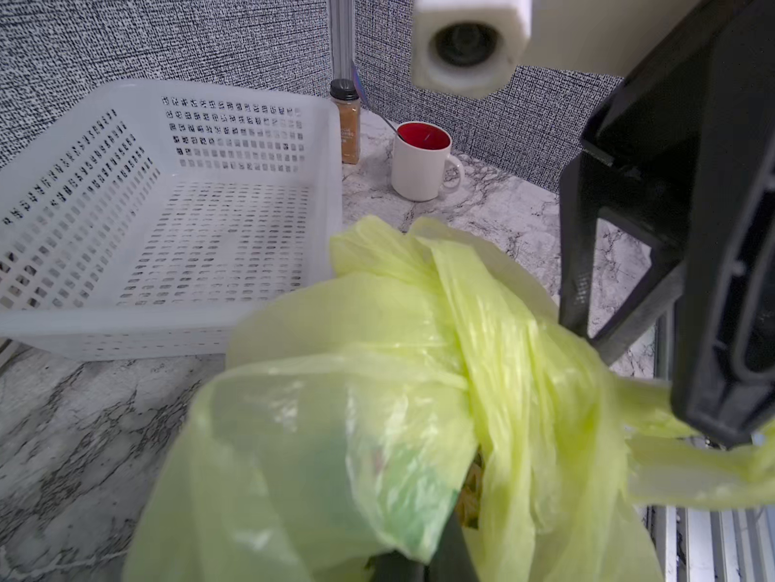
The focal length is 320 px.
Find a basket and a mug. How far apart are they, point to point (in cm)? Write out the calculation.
Basket: at (93, 202), depth ≈ 32.0 cm
Mug: at (421, 167), depth ≈ 46.3 cm
Offset across the image ≈ 33.7 cm
Depth offset = 46.3 - 32.0 = 14.3 cm
Distance = sqrt(offset across the image^2 + depth offset^2) = sqrt(33.7^2 + 14.3^2) = 36.6 cm
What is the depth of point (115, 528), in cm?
21.5
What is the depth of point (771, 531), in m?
0.285
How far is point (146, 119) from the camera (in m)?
0.387
